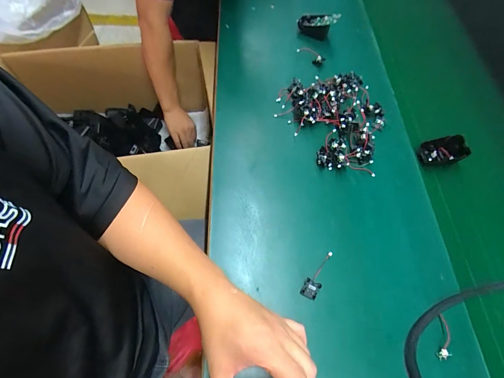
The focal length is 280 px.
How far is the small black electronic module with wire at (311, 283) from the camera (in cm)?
38.8
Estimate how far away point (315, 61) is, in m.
0.57
